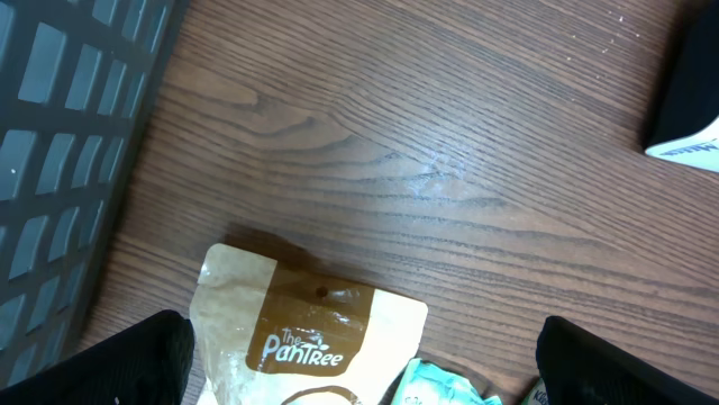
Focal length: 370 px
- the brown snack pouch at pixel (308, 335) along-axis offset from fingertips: 0.097 m.
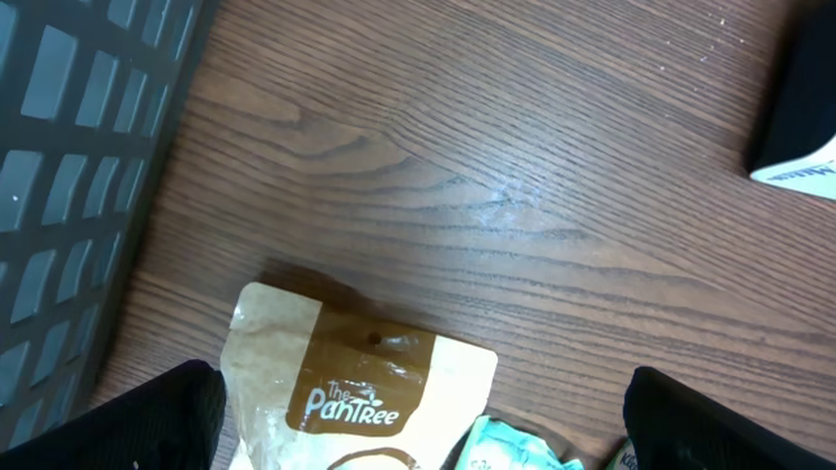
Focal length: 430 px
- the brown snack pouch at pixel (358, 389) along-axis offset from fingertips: 0.097 m.
